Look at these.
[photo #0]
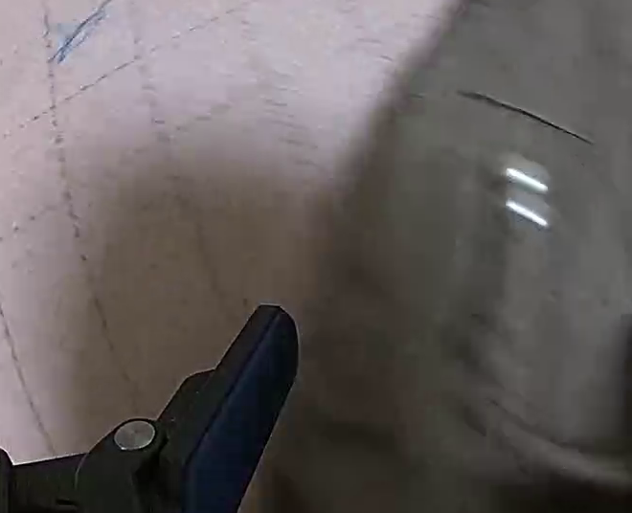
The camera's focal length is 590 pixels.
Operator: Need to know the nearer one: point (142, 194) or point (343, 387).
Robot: Point (343, 387) is in front.
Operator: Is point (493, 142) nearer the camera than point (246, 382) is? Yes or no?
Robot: no
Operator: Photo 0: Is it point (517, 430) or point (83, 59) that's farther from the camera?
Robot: Point (83, 59) is farther.
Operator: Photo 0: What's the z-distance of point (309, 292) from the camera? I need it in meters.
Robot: The depth is 0.145 m.
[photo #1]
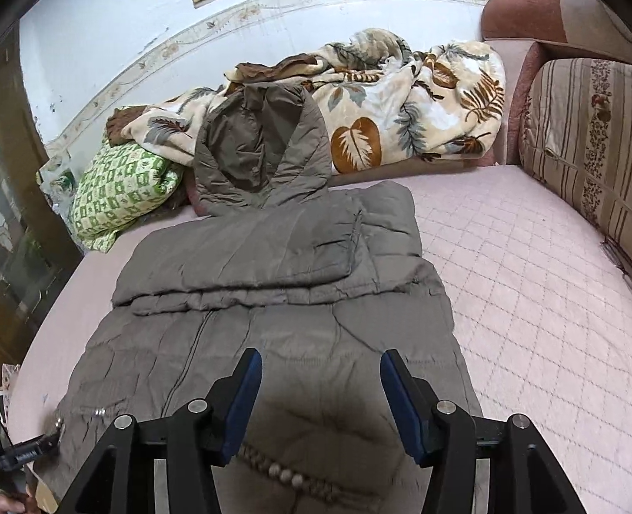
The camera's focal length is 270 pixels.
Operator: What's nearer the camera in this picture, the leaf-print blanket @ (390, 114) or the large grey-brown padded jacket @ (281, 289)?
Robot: The large grey-brown padded jacket is closer.
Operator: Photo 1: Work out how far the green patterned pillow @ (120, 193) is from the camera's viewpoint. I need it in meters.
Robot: Depth: 0.553 m.
